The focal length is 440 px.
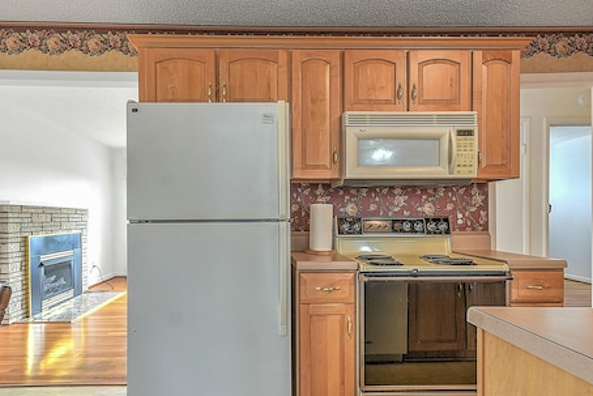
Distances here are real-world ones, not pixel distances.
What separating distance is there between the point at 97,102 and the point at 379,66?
11.5 ft

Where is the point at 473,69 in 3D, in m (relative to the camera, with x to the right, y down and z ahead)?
(1.04, -0.75, 2.71)

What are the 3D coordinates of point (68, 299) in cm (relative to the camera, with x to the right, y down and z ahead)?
(-302, 135, 561)

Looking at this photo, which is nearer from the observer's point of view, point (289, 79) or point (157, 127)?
point (157, 127)

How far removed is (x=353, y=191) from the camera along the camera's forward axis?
2.94 meters

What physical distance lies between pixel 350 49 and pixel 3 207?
3856 millimetres

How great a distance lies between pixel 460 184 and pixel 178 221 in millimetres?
1846

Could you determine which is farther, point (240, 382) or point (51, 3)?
point (51, 3)

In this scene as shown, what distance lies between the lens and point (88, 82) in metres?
2.96

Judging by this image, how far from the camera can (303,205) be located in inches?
115

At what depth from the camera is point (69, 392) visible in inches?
107

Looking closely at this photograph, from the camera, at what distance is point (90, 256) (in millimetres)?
6684

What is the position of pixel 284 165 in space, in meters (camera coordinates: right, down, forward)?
(-0.06, -0.15, 2.04)

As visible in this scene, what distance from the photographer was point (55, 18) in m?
2.86

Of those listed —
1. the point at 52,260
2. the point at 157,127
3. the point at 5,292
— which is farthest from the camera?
the point at 52,260

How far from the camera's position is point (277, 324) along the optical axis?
202 centimetres

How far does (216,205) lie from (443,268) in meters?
1.17

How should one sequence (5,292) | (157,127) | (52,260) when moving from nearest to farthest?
1. (5,292)
2. (157,127)
3. (52,260)

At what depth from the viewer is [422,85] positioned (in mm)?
2698

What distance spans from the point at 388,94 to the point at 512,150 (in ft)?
2.65

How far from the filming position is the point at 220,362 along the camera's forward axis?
6.49 ft

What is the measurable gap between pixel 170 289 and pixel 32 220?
12.5 ft

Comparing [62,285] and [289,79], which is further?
[62,285]
